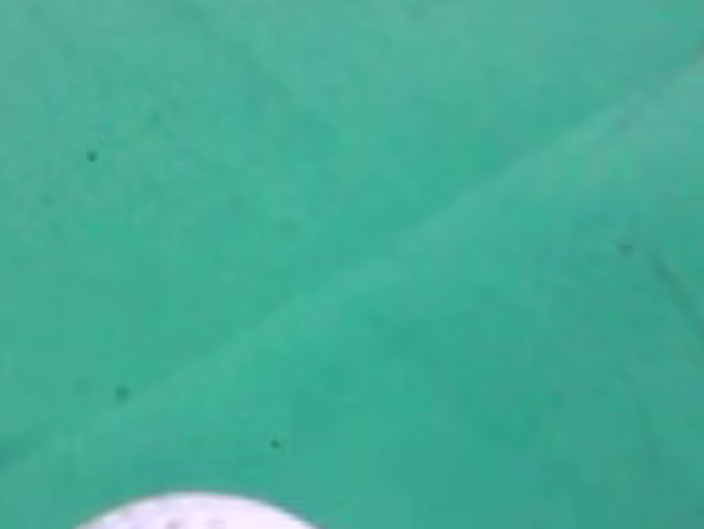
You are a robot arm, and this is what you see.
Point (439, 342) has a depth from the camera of 15 cm.
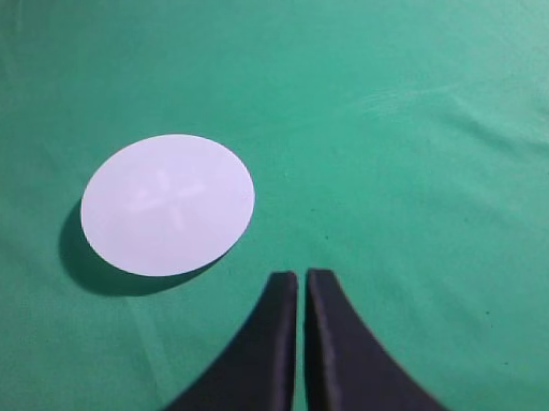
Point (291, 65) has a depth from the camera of 45 cm.
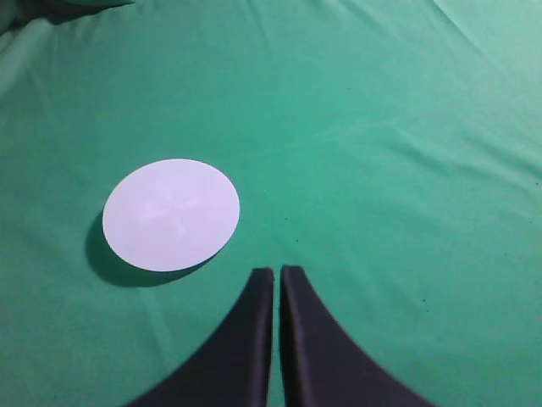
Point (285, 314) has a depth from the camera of 9 cm.
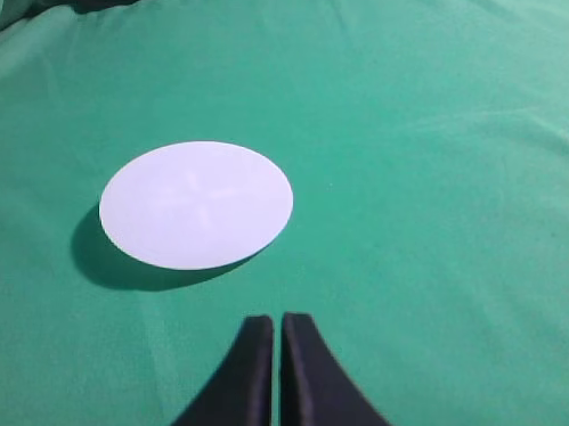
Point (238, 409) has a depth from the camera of 8 cm.
